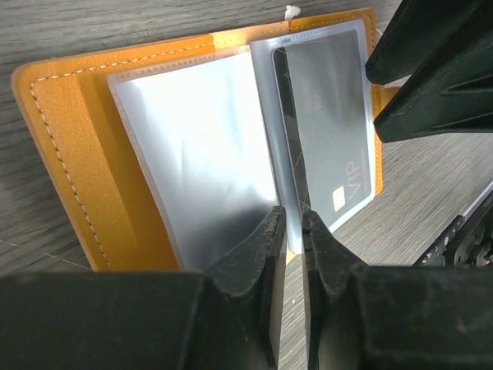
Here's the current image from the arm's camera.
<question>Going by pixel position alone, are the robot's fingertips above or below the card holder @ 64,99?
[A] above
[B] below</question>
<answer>B</answer>
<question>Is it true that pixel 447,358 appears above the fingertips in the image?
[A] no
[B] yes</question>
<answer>A</answer>
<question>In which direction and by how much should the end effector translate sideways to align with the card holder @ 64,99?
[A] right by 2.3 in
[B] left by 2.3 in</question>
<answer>B</answer>
